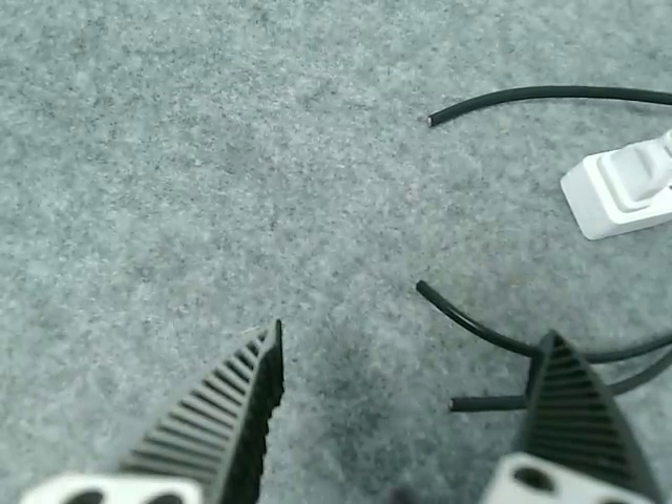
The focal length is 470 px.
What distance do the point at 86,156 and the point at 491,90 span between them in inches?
6.75

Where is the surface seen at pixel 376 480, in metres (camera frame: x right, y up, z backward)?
(0.014, -0.074, -0.156)

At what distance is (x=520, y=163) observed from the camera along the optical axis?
0.199 metres

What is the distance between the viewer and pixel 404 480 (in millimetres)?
156

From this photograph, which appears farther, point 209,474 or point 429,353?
point 429,353

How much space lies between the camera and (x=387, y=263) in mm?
181

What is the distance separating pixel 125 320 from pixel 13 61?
0.123 metres

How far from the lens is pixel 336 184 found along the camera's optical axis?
189mm

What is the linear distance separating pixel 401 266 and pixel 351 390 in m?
0.050

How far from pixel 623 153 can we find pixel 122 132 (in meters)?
0.188

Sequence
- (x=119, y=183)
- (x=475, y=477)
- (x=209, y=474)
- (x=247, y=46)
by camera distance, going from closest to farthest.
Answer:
(x=209, y=474) → (x=475, y=477) → (x=119, y=183) → (x=247, y=46)

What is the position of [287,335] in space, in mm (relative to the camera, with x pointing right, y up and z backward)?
(-17, -29, -168)

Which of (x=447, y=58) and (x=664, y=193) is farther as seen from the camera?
(x=447, y=58)

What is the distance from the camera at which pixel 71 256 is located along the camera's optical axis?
17.1 centimetres

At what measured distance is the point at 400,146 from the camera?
197 mm

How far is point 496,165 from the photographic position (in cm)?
19.8

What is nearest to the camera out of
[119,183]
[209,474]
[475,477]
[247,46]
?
[209,474]

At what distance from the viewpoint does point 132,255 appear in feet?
0.566

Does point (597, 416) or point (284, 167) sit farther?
point (284, 167)

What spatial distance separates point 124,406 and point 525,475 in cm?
13.3

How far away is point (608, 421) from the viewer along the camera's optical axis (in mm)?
78

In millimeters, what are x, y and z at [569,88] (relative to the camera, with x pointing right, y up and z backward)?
(104, 73, -209)

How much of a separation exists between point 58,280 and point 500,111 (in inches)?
7.42
